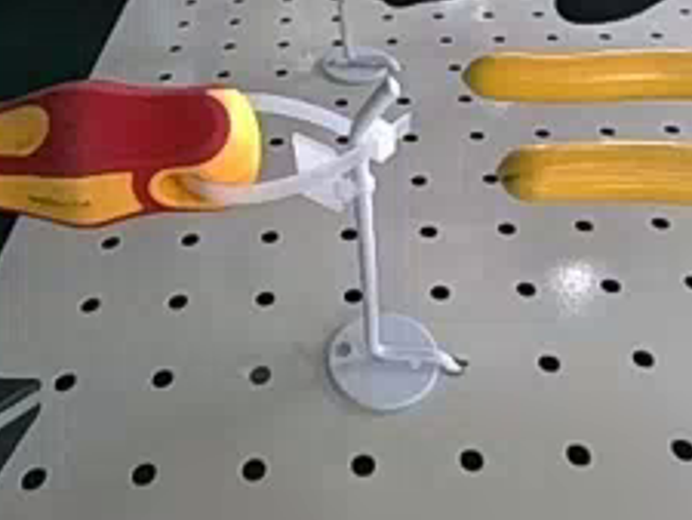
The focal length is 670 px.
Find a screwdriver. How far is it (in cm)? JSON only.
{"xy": [115, 130], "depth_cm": 13.1}
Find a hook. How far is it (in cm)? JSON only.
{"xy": [370, 247], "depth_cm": 16.7}
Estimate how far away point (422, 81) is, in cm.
32.9
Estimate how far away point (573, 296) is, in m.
0.222
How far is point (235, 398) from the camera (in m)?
0.193
